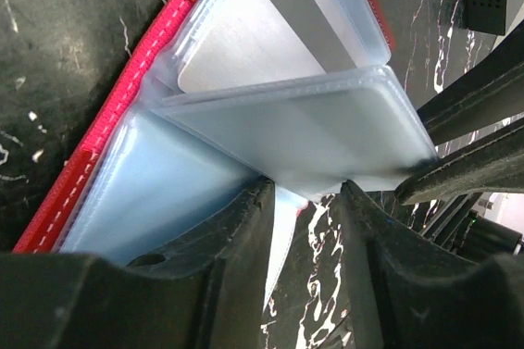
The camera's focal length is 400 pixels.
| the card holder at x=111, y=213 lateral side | left |
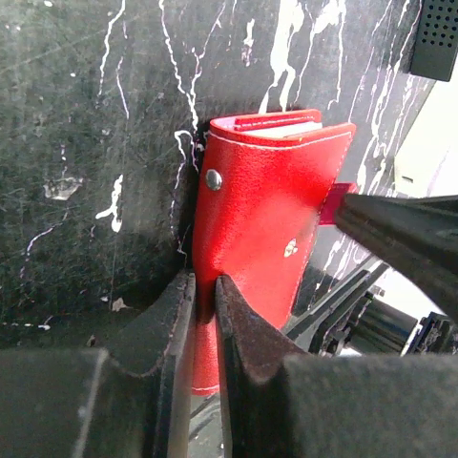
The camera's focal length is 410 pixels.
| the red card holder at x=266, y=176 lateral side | right |
